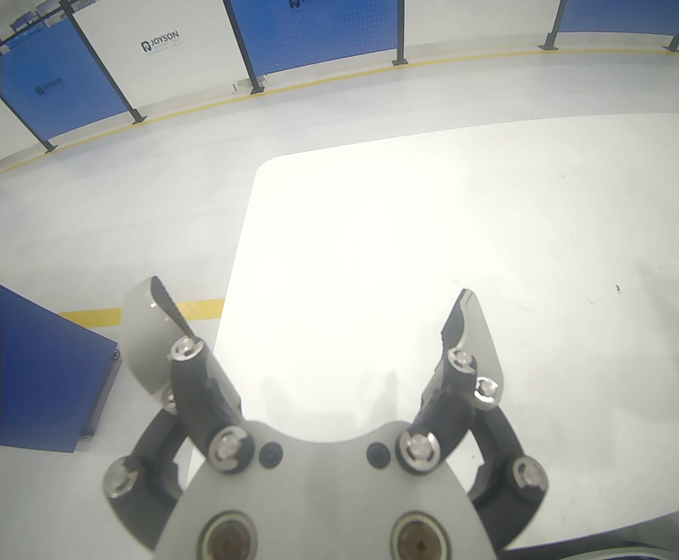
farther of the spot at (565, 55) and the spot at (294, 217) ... The spot at (565, 55).
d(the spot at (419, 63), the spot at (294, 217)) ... 9.8 feet.
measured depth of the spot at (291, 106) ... 7.5 feet.
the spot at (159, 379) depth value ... 0.3 feet.
